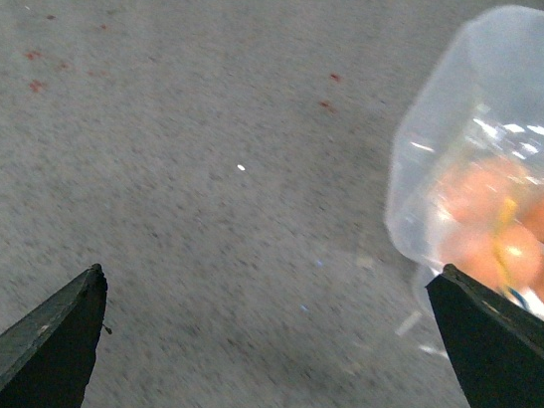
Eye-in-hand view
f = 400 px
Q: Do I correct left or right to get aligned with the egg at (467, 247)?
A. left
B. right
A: B
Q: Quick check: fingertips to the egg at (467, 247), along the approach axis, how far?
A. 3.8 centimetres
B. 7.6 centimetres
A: B
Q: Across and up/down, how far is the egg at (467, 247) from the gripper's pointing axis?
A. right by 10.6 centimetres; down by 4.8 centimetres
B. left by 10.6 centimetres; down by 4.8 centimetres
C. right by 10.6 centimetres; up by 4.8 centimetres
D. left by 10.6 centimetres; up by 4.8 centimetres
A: A
